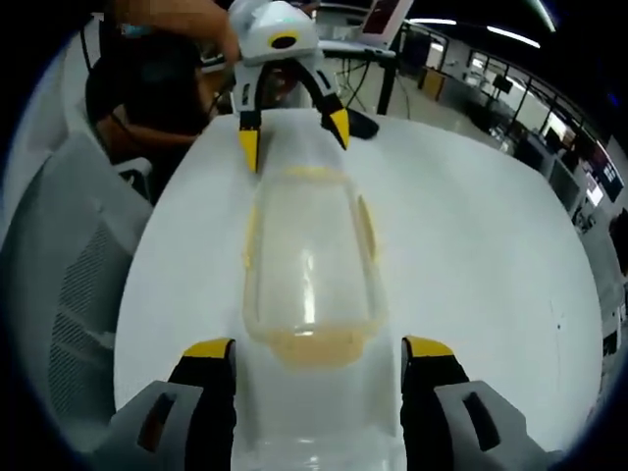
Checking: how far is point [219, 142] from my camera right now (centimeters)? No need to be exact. 29 cm
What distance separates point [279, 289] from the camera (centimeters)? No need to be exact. 17 cm
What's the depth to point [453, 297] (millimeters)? 167 mm
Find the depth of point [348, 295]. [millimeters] 166 mm
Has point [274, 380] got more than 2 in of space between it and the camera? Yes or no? yes
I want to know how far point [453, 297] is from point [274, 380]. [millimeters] 177 mm
